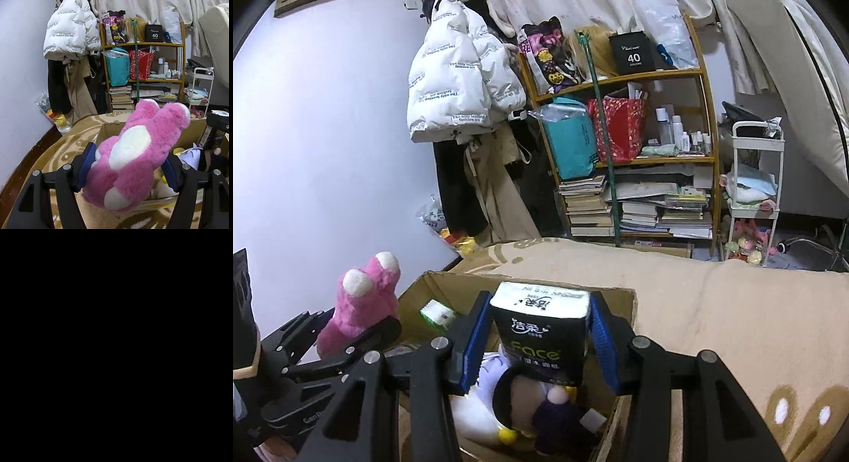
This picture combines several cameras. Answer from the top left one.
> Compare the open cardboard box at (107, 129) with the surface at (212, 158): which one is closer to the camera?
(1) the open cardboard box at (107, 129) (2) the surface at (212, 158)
2
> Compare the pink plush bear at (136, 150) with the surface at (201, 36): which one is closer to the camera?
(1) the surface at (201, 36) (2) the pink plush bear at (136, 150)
2
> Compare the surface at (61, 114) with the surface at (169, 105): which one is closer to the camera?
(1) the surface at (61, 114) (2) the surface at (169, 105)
2
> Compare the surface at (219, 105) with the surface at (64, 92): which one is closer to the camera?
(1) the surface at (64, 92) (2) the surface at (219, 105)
1
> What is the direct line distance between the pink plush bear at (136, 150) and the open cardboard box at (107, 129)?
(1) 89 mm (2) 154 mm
2
